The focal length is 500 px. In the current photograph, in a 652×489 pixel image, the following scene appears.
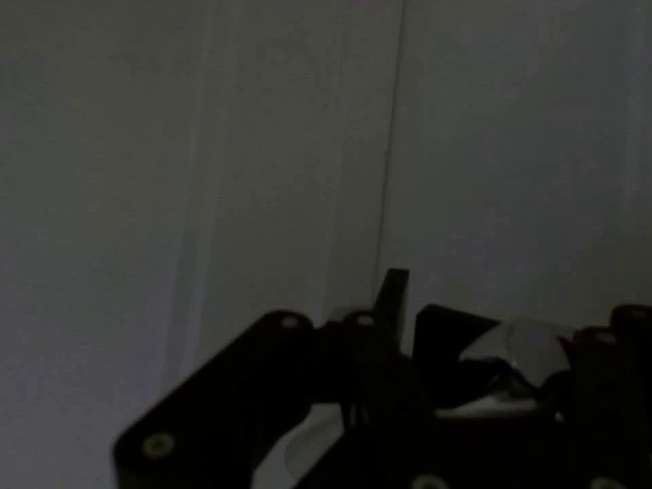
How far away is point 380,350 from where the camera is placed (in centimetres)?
11.2

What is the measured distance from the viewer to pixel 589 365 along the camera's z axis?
0.363ft

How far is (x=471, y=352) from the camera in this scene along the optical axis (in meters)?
0.116

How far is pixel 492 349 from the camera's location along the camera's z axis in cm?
11.6

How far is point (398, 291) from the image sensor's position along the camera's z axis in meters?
0.150

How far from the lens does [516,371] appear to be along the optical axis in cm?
10.4

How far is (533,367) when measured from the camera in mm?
109

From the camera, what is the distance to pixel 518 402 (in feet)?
0.306
